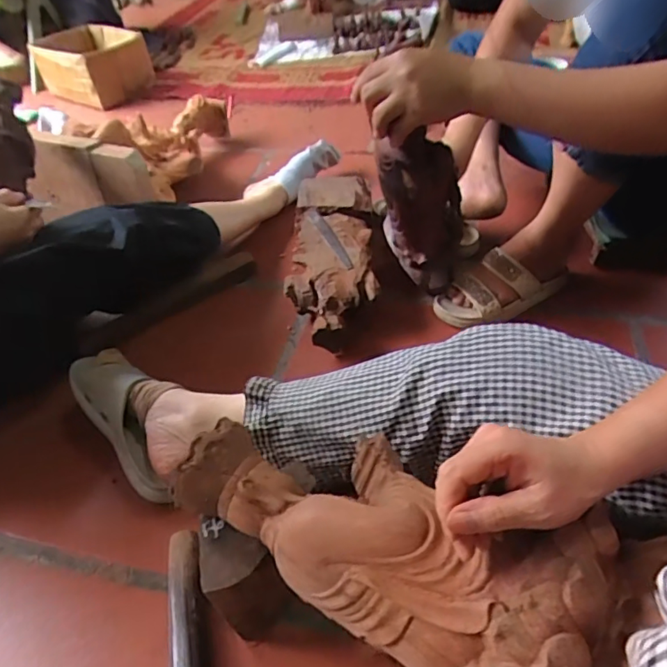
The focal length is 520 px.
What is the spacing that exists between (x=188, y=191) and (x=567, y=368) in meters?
0.993

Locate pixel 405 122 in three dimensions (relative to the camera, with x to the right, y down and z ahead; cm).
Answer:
(7.5, -22.0, 54.6)

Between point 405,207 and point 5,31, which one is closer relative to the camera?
point 405,207

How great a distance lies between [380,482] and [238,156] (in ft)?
3.844

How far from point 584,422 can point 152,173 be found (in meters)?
0.908

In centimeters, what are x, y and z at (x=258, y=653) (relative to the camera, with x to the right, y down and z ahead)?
(-7.6, 32.4, 53.0)

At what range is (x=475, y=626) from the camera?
347mm

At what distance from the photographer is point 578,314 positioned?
33.79 inches

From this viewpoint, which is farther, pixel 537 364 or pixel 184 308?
pixel 184 308

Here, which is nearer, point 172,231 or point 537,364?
point 537,364

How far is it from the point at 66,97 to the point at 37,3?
0.243 m

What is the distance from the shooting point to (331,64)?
217.2 cm

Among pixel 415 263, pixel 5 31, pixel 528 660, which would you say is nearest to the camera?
pixel 528 660

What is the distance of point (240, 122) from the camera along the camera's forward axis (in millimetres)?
1596

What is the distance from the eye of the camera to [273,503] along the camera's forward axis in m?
0.438

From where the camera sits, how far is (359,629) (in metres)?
0.397

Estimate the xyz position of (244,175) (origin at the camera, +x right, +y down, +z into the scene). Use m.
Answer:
(-0.236, -0.416, 1.382)

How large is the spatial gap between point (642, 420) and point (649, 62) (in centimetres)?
36.5

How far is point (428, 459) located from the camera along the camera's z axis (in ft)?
1.803

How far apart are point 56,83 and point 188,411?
1.392 metres

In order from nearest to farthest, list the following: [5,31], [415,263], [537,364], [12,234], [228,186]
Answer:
[537,364], [12,234], [415,263], [228,186], [5,31]

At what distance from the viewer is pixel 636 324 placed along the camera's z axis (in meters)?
0.837

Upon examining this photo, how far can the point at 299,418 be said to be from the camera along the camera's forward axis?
0.588 meters
